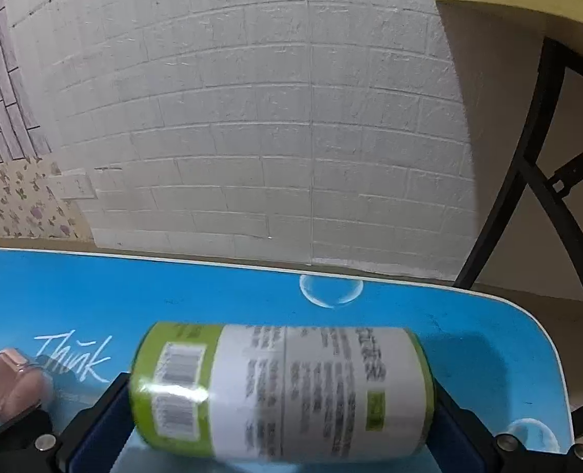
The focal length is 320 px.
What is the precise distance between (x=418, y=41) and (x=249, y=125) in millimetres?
348

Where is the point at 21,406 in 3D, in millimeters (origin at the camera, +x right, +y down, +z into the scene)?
(-119, 69, 82)

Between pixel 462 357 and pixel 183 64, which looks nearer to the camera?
pixel 462 357

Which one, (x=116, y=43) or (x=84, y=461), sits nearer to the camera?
(x=84, y=461)

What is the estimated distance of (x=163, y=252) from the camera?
0.88 meters

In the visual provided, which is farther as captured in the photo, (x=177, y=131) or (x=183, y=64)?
(x=177, y=131)

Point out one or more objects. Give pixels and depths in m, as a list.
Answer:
- can (283, 387): 0.079 m

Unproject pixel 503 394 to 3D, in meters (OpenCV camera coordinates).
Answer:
(0.105, 0.072, 0.112)

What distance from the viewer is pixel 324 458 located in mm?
76

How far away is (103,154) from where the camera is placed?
0.66 metres

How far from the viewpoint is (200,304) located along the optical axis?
15.6cm

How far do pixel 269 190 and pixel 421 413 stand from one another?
625mm

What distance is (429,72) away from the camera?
444 millimetres

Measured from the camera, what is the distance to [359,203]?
65.9 cm

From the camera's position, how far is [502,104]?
1.441ft

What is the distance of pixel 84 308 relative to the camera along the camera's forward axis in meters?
0.15

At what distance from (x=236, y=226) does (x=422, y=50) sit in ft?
1.87

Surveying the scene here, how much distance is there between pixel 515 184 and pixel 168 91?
645mm
